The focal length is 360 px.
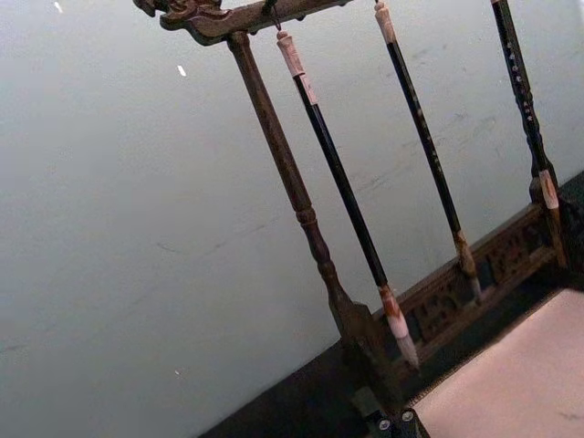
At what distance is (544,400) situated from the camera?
21.4 cm

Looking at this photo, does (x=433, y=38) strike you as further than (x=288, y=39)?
Yes

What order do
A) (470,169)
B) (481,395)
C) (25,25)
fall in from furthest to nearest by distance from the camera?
(470,169)
(25,25)
(481,395)

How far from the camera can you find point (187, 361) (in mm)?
370

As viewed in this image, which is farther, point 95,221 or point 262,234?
point 262,234

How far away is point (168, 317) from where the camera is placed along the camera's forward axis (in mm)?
360

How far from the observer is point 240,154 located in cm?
37.2

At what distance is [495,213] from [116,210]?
18.96 inches

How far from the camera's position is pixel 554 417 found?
0.206 metres

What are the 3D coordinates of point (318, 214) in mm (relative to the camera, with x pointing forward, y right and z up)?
(409, 29, -1)

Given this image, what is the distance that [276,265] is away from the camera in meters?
0.396

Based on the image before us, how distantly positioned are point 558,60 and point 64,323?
71.6cm

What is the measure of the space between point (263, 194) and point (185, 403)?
0.233m

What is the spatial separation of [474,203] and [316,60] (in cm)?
28.8

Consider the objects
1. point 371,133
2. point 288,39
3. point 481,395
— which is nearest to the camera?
point 288,39

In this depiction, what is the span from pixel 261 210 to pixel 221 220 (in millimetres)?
44

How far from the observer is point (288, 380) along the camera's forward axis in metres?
0.349

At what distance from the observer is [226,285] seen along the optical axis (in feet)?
1.239

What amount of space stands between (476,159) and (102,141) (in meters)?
0.452

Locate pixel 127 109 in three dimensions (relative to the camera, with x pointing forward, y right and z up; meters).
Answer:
(0.330, -0.153, 0.096)

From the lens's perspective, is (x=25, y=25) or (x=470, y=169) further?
(x=470, y=169)

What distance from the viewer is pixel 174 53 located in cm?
34.0

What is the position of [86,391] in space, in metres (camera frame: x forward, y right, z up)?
(0.339, -0.198, -0.169)
